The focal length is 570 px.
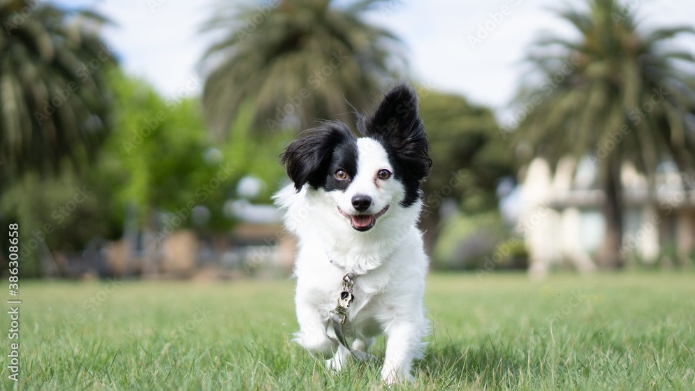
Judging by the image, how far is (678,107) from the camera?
1971cm

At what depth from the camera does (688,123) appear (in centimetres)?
1930

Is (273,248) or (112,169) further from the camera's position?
(112,169)

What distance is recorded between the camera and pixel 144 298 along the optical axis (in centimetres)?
1013

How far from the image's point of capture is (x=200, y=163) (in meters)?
28.3

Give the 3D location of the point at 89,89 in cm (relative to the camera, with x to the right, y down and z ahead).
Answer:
(-822, -339, 1827)

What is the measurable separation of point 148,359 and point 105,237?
35.5 metres

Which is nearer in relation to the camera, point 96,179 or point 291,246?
point 291,246

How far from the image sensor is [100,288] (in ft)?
45.2

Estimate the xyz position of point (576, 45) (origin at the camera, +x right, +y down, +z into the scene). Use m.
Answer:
(7.99, -5.25, 20.03)

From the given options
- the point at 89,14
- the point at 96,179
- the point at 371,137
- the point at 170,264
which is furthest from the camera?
the point at 170,264

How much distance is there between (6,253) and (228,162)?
978cm

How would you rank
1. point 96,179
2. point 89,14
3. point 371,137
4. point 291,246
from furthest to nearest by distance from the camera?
point 96,179 > point 291,246 > point 89,14 > point 371,137

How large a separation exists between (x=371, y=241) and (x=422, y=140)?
67 centimetres

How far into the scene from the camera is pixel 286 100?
17591 millimetres

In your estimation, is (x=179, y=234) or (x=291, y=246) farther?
(x=179, y=234)

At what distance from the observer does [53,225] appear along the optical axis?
30679 millimetres

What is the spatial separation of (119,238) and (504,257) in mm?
24857

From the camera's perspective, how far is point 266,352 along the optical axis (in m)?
3.32

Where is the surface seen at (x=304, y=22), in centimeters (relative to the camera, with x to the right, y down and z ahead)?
(-130, -527, 1751)

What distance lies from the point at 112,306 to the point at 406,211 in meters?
6.10

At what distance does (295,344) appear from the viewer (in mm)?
3795

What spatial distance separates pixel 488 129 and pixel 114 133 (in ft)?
68.3
